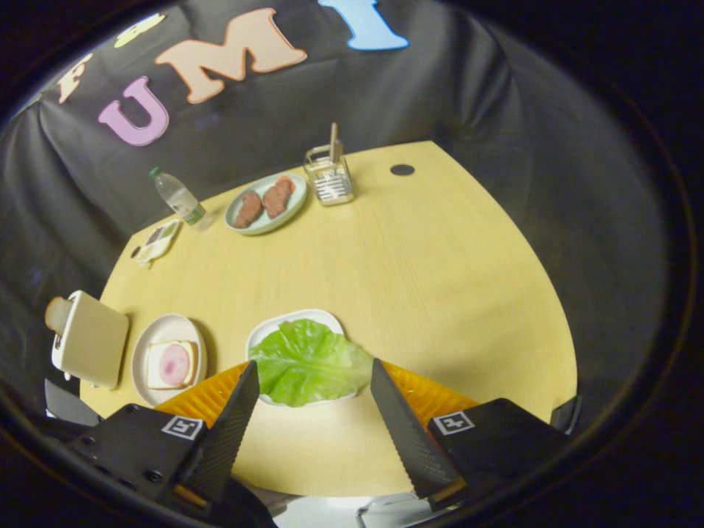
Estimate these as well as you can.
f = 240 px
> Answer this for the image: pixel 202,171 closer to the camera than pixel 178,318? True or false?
False.
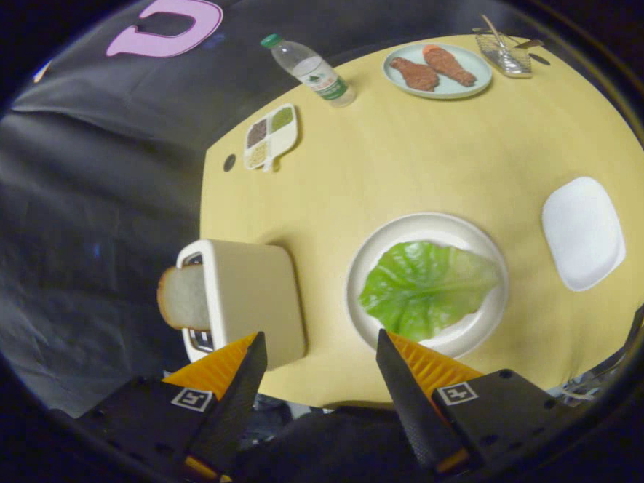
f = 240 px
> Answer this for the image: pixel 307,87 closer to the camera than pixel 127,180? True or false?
True.
